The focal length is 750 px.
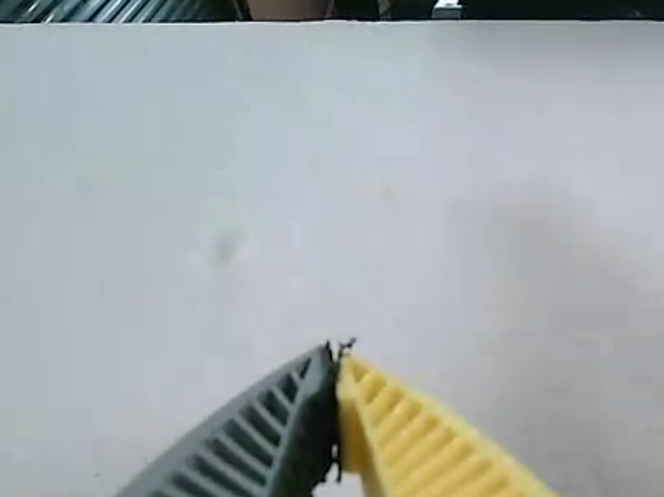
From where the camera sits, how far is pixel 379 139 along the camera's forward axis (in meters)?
0.37

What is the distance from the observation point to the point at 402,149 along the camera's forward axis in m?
0.36

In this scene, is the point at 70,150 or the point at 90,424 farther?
the point at 70,150

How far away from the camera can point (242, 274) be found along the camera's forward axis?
0.31 metres

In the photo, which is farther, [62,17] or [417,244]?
[62,17]

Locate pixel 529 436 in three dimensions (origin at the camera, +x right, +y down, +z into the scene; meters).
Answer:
(0.063, 0.060, 0.236)

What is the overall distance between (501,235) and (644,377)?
0.279 ft

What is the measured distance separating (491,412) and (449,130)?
164mm

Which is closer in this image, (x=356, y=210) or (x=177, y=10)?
(x=356, y=210)

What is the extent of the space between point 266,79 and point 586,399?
259 mm

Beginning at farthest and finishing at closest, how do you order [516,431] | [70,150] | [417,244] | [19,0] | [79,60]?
[19,0], [79,60], [70,150], [417,244], [516,431]

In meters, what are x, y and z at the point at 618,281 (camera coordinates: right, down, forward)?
(0.109, 0.012, 0.279)

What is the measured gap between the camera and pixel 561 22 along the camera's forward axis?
43.0cm

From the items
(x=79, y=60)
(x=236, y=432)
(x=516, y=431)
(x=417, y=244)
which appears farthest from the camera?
(x=79, y=60)

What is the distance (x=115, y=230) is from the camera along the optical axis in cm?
34.1

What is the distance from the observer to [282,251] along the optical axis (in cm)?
31.6

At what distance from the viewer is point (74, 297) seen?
313mm

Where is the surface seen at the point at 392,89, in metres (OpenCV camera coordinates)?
(0.032, -0.085, 0.399)

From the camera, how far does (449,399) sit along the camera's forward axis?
0.822 feet

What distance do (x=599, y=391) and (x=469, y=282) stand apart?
0.07 metres

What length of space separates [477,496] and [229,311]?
7.98 inches

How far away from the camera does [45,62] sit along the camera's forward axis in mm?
469

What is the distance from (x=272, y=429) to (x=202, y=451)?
1.1 cm
